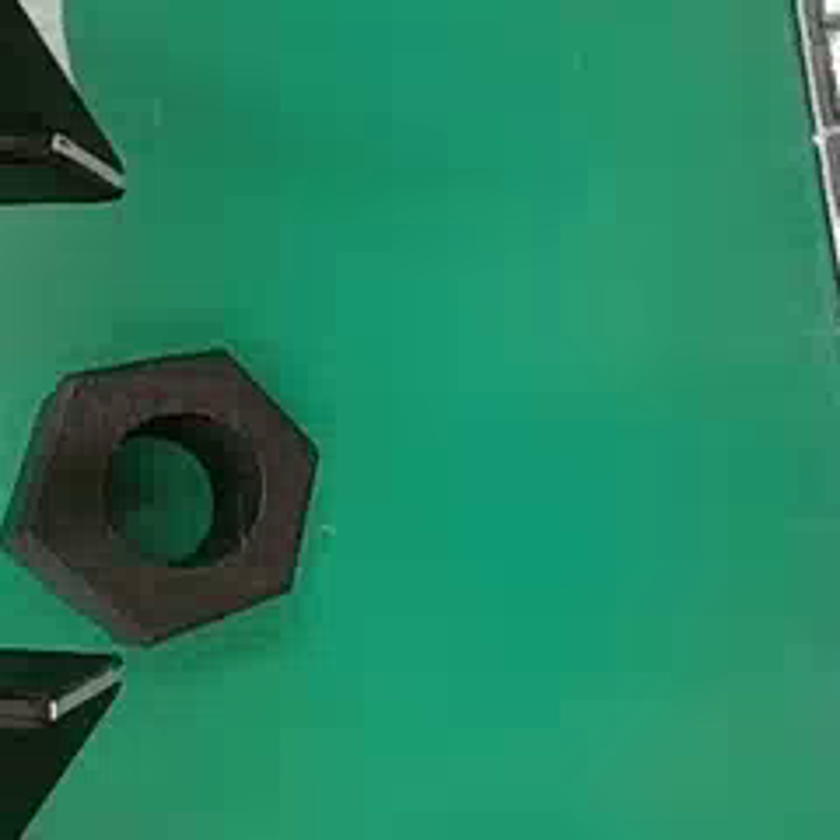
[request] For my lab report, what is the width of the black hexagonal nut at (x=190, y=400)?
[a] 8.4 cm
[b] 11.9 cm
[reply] [a] 8.4 cm
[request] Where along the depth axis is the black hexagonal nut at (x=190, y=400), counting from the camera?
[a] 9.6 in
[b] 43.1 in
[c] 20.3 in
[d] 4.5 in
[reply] [a] 9.6 in
